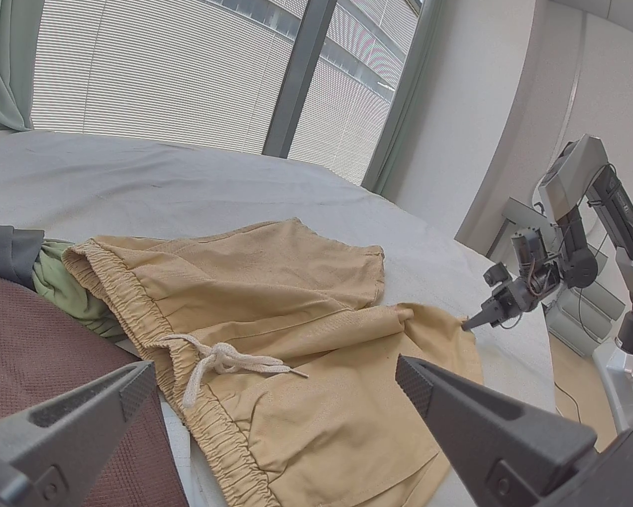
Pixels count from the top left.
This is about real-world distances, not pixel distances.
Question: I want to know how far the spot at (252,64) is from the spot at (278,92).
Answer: around 0.8ft

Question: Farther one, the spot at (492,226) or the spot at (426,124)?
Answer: the spot at (492,226)

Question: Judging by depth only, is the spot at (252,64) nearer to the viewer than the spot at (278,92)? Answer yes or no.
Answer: yes

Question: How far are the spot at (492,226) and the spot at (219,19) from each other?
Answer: around 8.8ft

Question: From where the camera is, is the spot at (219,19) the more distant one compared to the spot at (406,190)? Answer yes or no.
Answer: no

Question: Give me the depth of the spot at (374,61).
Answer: around 5.3ft

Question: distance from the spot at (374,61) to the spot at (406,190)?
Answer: around 3.5ft

